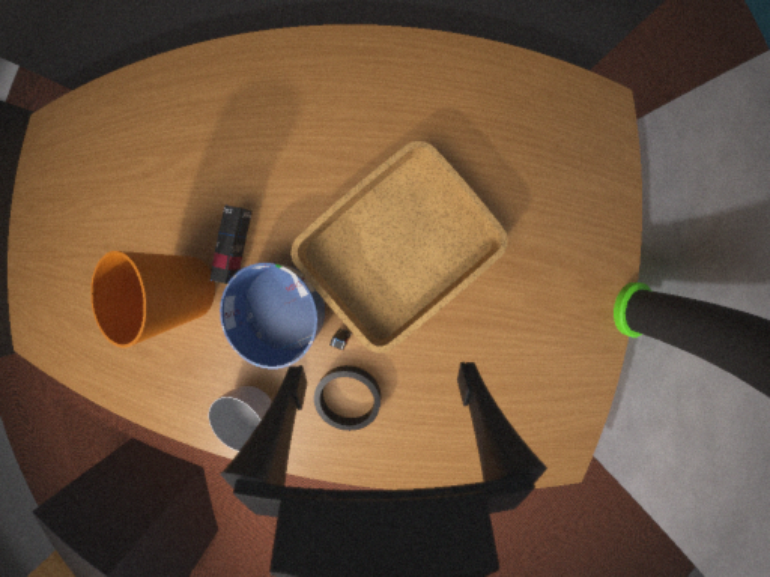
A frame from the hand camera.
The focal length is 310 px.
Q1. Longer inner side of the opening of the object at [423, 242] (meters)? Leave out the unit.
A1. 0.21

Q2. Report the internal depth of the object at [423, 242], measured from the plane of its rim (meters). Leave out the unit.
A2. 0.04

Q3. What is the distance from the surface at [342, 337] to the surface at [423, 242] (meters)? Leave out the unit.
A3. 0.16

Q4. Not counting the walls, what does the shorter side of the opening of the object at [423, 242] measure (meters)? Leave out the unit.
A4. 0.16

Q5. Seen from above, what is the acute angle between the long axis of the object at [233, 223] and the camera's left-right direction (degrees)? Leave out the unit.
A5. 77

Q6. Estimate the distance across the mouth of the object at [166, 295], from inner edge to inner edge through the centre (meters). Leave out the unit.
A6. 0.11

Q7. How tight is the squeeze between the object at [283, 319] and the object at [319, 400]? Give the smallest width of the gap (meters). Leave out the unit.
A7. 0.04

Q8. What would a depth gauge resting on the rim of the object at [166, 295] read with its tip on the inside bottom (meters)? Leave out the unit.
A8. 0.16

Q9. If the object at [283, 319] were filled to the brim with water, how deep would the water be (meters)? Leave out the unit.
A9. 0.06

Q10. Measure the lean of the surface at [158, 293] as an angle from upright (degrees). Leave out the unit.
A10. 3

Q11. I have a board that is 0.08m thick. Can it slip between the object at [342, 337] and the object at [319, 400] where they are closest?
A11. No

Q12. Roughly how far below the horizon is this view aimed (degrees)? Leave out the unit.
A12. 85

